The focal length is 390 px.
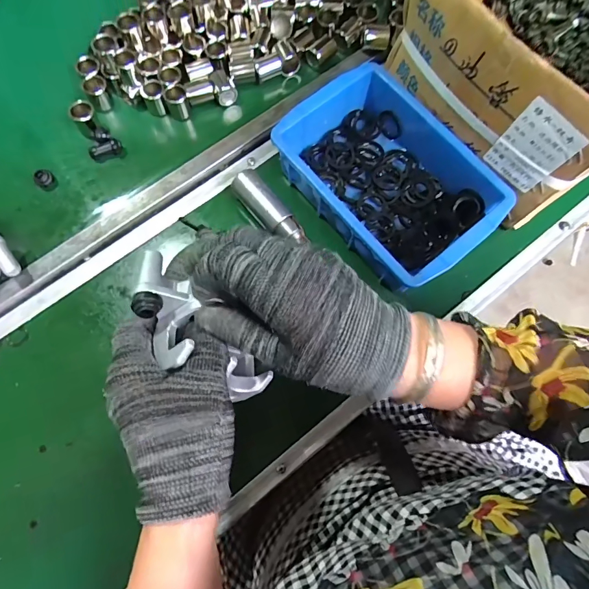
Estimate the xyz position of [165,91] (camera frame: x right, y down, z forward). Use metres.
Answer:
(-0.137, -0.217, 0.417)

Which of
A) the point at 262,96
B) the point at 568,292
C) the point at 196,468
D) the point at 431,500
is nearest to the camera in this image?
the point at 196,468

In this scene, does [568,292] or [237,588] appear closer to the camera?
[237,588]

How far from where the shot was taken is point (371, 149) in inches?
16.73

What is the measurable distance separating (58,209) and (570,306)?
131.9 centimetres

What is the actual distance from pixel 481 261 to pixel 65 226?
17.02 inches

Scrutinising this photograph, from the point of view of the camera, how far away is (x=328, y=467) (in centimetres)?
40.7

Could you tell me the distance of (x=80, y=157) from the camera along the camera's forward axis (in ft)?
1.372

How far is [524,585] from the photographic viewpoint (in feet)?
0.540

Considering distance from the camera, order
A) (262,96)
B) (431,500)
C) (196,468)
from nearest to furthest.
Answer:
(196,468), (431,500), (262,96)

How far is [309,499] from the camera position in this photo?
37.9 centimetres

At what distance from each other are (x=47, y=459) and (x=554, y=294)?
130.1 centimetres

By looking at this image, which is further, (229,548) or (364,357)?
(229,548)

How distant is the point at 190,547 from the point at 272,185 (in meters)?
0.342

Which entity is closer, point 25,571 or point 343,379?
point 343,379

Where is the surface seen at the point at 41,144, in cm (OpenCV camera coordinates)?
(-27.2, -16.0, 42.0)

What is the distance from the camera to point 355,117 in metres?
0.425

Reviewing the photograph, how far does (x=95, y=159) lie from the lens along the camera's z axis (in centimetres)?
41.6

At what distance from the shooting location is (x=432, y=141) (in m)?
0.393

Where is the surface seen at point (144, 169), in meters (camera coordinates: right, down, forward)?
(-0.161, -0.134, 0.421)

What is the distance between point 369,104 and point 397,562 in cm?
41.2

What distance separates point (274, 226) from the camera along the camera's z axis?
384 millimetres

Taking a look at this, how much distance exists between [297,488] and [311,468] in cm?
3.6
